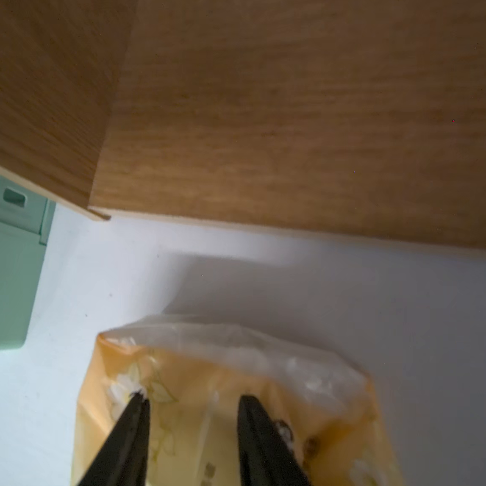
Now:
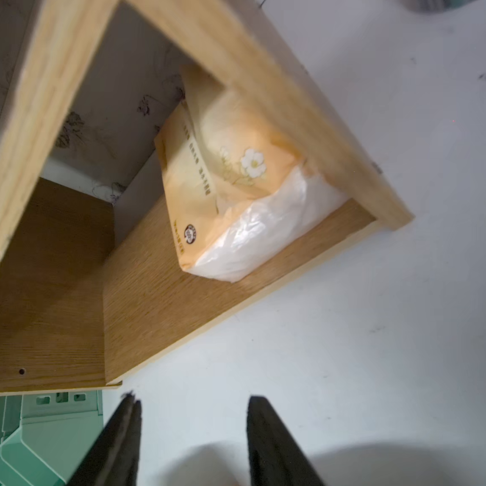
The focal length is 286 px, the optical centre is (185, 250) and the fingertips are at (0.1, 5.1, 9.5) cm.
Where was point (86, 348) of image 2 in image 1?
[74, 117]
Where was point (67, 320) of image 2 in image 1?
[59, 22]
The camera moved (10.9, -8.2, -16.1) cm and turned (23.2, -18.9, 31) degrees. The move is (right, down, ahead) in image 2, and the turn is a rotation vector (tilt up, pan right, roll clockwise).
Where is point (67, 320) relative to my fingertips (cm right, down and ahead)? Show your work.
In image 1: (59, 22)
Lens distortion: small, but non-square pixels can throw off triangulation
Depth ≈ 31.6 cm
Right of the camera ≈ -13.1 cm
Down from the camera ≈ 7.2 cm
Offset = (right, down, depth) − fingertips = (-13.1, 7.2, 31.6) − (0.1, 5.1, 9.5) = (-13.2, 2.1, 22.1) cm
Between the fingers? no
